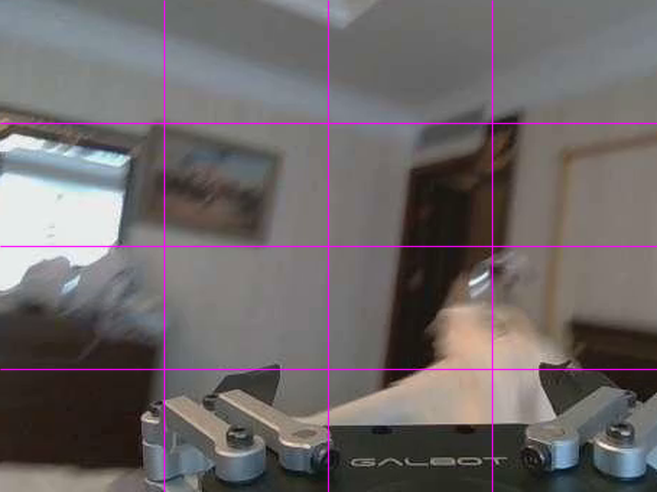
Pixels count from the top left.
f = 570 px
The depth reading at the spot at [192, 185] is three hundred fifty-one centimetres.
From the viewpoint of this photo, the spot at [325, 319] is three hundred eighty-three centimetres away.
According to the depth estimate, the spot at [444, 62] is three hundred fourteen centimetres from the camera.
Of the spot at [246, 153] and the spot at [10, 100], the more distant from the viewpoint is the spot at [246, 153].
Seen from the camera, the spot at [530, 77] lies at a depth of two hundred ninety-eight centimetres.
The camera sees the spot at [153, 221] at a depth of three hundred forty-two centimetres.
